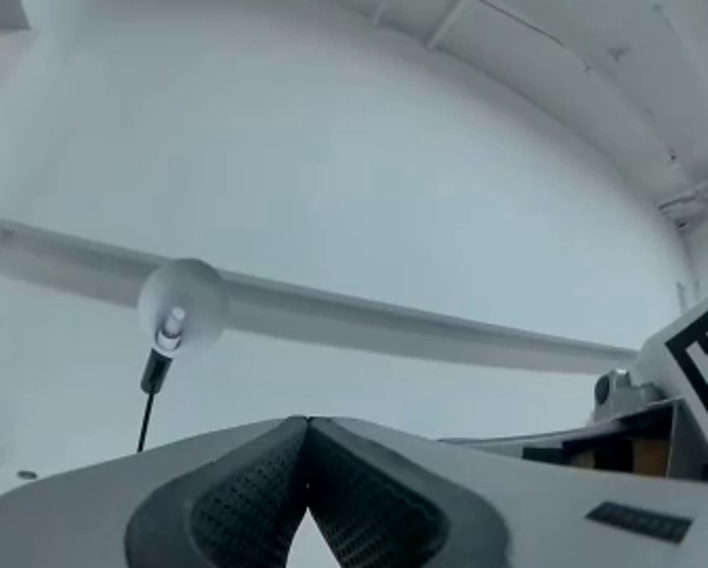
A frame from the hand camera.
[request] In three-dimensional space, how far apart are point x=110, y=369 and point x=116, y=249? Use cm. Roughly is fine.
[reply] Estimated: 38 centimeters.
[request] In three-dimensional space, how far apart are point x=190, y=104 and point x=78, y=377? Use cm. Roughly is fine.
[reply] Estimated: 100 centimeters.
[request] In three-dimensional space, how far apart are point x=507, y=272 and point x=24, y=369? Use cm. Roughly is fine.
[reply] Estimated: 185 centimeters.
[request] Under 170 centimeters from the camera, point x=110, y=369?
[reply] Yes
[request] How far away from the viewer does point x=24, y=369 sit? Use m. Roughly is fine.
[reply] Maybe 0.66 meters.
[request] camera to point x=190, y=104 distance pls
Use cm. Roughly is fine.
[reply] That's 93 centimeters.
